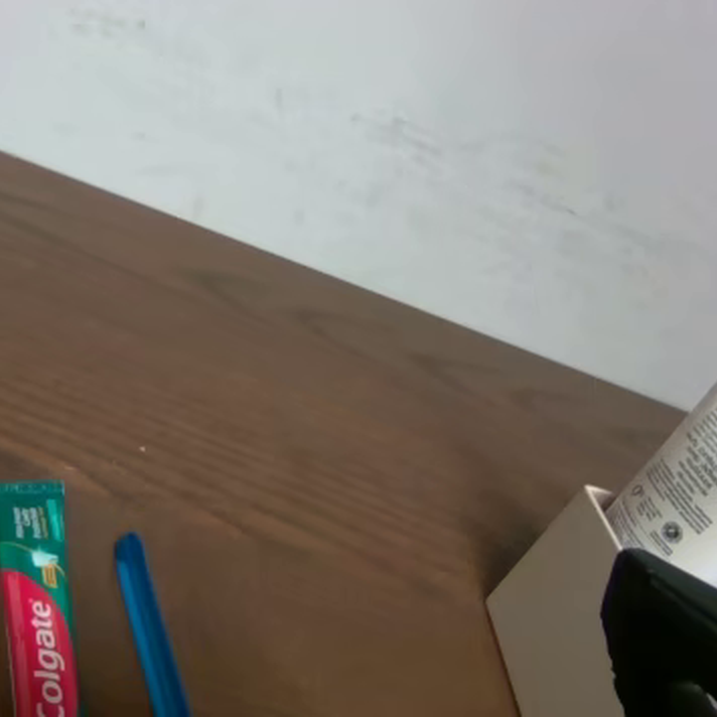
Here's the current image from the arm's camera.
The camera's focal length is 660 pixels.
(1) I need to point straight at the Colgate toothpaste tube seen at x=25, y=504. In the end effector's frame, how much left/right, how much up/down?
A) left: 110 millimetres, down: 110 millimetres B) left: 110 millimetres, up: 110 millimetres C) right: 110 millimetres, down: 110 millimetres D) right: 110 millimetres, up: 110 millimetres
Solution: A
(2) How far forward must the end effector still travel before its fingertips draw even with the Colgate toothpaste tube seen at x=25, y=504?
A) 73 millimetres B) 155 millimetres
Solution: B
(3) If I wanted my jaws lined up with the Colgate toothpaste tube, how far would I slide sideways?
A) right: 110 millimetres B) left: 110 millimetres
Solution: B
